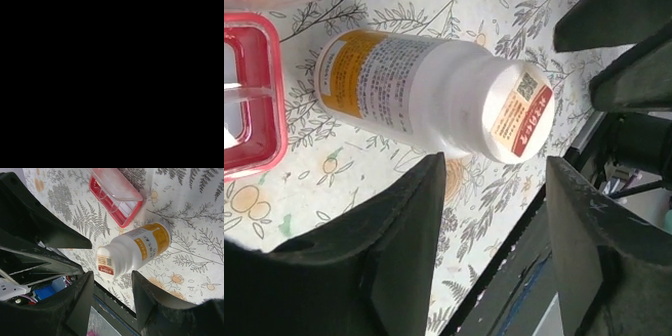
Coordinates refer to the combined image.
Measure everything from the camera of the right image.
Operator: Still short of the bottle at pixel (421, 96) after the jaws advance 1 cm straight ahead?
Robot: Yes
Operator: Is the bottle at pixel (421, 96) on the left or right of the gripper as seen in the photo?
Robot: left
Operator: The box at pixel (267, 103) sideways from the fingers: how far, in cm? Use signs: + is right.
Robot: -9.6
